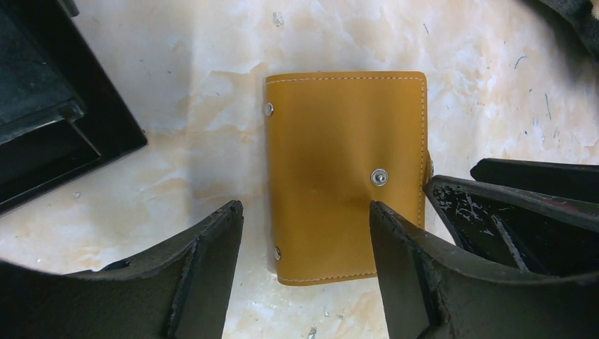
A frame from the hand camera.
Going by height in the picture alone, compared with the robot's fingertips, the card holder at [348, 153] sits higher.
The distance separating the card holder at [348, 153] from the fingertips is 1.4 in.
